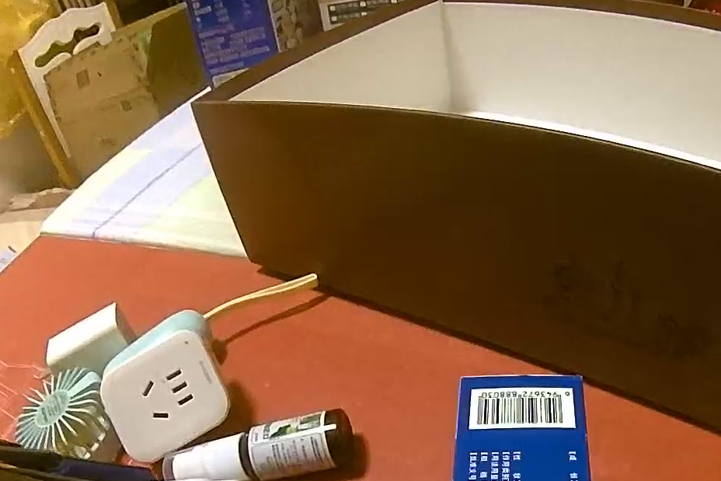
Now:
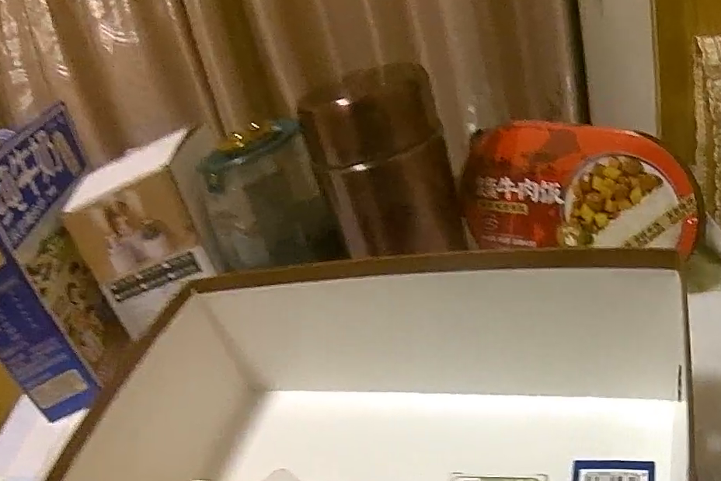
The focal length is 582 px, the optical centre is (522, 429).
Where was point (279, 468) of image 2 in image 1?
hidden
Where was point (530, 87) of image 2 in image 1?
out of view
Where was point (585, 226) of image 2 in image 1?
out of view
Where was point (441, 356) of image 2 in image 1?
[656, 102]
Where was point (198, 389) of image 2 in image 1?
[414, 76]
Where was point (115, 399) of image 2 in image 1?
[350, 38]
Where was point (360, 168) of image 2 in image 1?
out of view
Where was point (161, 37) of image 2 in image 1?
out of view
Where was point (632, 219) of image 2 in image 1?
out of view
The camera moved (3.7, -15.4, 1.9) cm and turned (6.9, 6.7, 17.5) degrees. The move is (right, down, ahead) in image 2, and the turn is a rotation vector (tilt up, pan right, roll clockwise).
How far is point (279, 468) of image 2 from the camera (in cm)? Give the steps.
In image 1: hidden, so can't triangulate
Estimated depth ~ 38.1 cm
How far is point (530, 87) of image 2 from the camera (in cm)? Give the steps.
In image 1: out of view, so can't triangulate
Estimated depth ~ 122.3 cm
